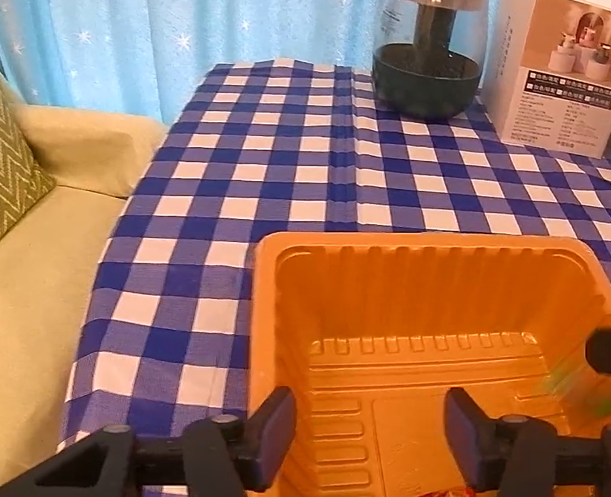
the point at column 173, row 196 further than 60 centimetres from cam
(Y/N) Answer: N
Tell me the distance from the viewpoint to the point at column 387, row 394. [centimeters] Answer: 27.6 centimetres
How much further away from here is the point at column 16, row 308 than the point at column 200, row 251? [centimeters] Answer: 39.0 centimetres
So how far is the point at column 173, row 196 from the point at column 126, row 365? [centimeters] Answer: 17.2 centimetres
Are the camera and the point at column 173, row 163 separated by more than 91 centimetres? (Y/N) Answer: N
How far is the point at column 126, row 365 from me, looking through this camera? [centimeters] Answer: 28.3 centimetres
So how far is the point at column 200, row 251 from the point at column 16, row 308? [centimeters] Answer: 59.3 centimetres
